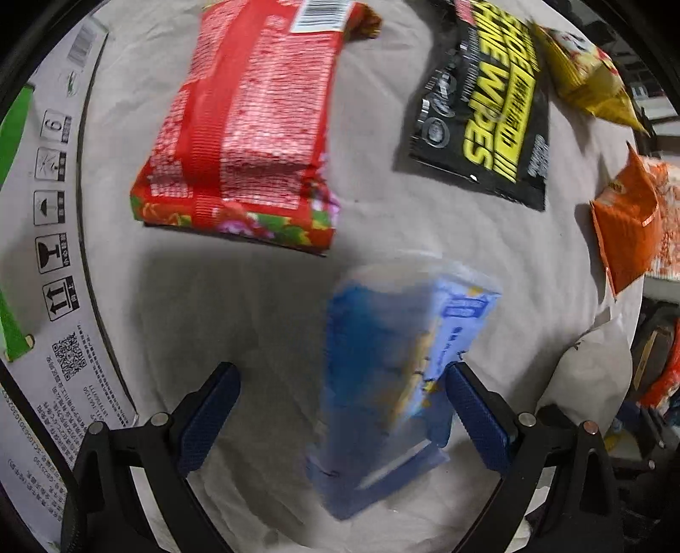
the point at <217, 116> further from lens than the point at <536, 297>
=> Nope
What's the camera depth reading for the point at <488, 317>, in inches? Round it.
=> 4 inches
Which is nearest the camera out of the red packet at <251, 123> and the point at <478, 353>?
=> The red packet at <251, 123>
